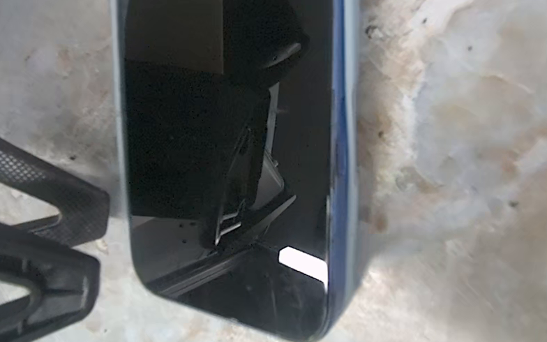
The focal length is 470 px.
Q1. What distance is the spot at pixel (529, 55) from the camera at (cm)?
A1. 10.0 centimetres

Q2. Pick the farther one: the spot at pixel (161, 301) or the spot at pixel (435, 276).
A2. the spot at pixel (161, 301)

Q3. Camera distance of the spot at pixel (242, 156) (cm)?
A3. 13.1 centimetres

Q4. Distance of the spot at pixel (411, 6) from the lens (cm)?
A4. 10.9 centimetres

Q5. Given 17 centimetres, is the spot at pixel (245, 31) nearer the camera than that? Return a boolean.
A5. true

Q6. Give the depth of the spot at pixel (423, 336) relative to the camera. (Unit: cm)
A6. 12.7 centimetres

Q7. Kindly provide the distance between the spot at pixel (245, 31) and the spot at pixel (529, 55). (Unit: cm)
A7. 7.0 centimetres

